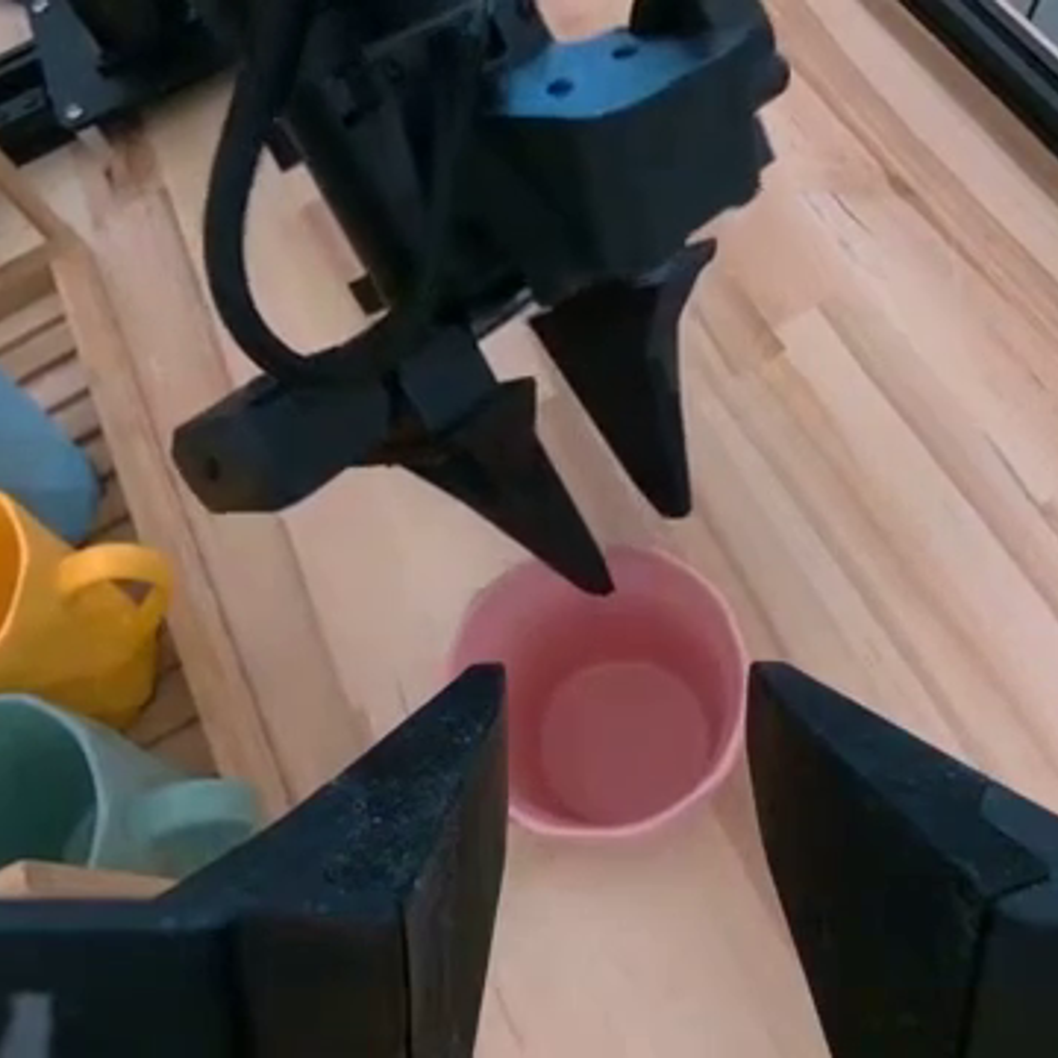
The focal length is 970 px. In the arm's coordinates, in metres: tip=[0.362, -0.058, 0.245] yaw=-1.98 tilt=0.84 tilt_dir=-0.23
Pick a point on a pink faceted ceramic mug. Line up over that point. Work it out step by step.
Pink faceted ceramic mug: pixel (624, 662)
Spot straight below the gripper: (722, 911)
Error right in the picture ~ -0.030 m
Error up in the picture ~ 0.086 m
Picture right, in the arm's axes = (cos(yaw), sin(yaw)) = (cos(-1.98), sin(-1.98)) = (-0.398, -0.917)
Picture up, in the arm's axes = (-sin(yaw), cos(yaw)) = (0.917, -0.398)
Move = error right * picture right + error up * picture up = -0.030 * (-0.398, -0.917) + 0.086 * (0.917, -0.398) = (0.091, -0.007) m
Target = tip + move = (0.362, -0.058) + (0.091, -0.007) = (0.453, -0.065) m
Distance to move = sqrt(0.091**2 + (-0.007)**2) = 0.091 m
Lined up already (within 0.02 m)? 0.091 >= 0.02, so no
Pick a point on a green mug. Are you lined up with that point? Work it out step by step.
Green mug: pixel (10, 783)
Spot straight below the gripper: (722, 911)
Error right in the picture ~ -0.229 m
Error up in the picture ~ 0.036 m
Picture right, in the arm's axes = (cos(yaw), sin(yaw)) = (cos(-1.98), sin(-1.98)) = (-0.398, -0.917)
Picture up, in the arm's axes = (-sin(yaw), cos(yaw)) = (0.917, -0.398)
Move = error right * picture right + error up * picture up = -0.229 * (-0.398, -0.917) + 0.036 * (0.917, -0.398) = (0.124, 0.196) m
Target = tip + move = (0.362, -0.058) + (0.124, 0.196) = (0.486, 0.138) m
Distance to move = sqrt(0.124**2 + 0.196**2) = 0.232 m
Lined up (within 0.02 m)? 0.232 >= 0.02, so no
